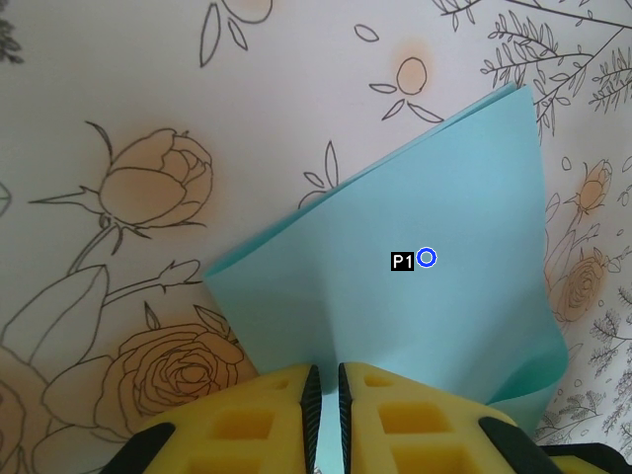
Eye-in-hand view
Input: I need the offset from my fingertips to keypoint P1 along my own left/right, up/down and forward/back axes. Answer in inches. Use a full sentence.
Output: From the current fingertip position, keypoint P1 is reached by moving 1.0 in to the right, 0.9 in up and 0.7 in forward.
